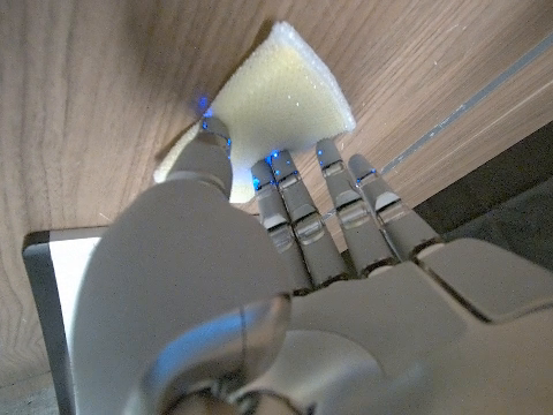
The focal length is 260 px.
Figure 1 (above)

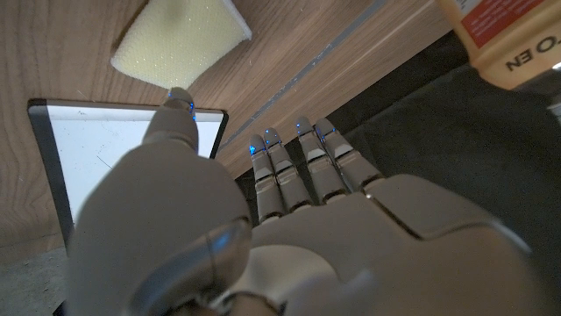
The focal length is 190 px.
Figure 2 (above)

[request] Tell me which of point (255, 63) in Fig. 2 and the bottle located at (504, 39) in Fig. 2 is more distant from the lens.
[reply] I think point (255, 63) in Fig. 2.
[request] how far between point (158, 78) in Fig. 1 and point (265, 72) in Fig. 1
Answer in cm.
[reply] The distance is about 4.7 cm.
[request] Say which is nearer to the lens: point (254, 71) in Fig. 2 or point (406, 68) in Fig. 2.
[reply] Point (254, 71) in Fig. 2 is nearer the lens.
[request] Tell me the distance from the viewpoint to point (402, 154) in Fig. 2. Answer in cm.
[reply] Around 49.5 cm.
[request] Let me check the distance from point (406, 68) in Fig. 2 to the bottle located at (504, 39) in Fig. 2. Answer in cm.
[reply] approx 43.7 cm
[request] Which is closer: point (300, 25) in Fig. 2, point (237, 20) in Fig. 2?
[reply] Point (237, 20) in Fig. 2, by the look of it.
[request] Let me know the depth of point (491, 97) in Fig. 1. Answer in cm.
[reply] I'd say 23.7 cm.
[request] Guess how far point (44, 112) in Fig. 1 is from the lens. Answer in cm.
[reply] Point (44, 112) in Fig. 1 sits about 11.5 cm away.
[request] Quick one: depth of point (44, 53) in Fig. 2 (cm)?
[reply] I'd say 15.4 cm.
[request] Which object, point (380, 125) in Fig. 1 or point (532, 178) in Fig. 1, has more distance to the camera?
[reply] My answer is point (532, 178) in Fig. 1.
